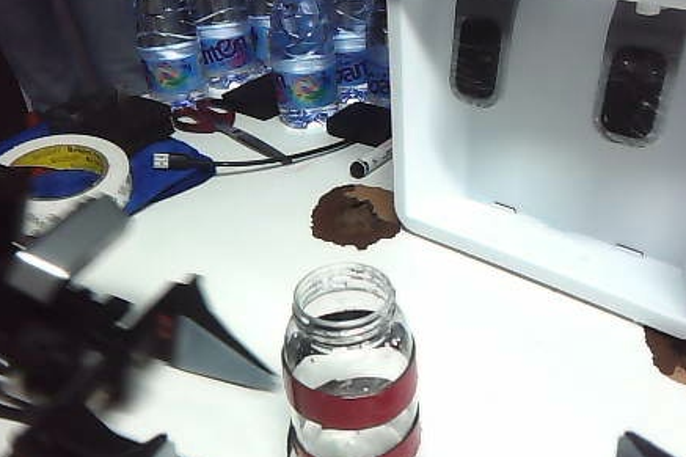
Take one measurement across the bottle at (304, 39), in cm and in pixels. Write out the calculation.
Actual span ≈ 6.4 cm
Edges: (271, 43), (331, 37)
Span in the image = √((331 − 271)² + (43 − 37)²) = 60 px
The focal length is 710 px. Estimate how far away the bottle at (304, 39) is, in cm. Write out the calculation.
Distance from the camera = focal length × actual span / span in the image = 710 × 6.4 / 60 = 75.7 cm
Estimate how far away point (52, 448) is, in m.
0.346
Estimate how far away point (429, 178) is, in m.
0.582
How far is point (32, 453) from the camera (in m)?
0.344
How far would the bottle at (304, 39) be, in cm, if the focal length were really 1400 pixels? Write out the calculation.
Distance from the camera = focal length × actual span / span in the image = 1400 × 6.4 / 60 = 149.3 cm
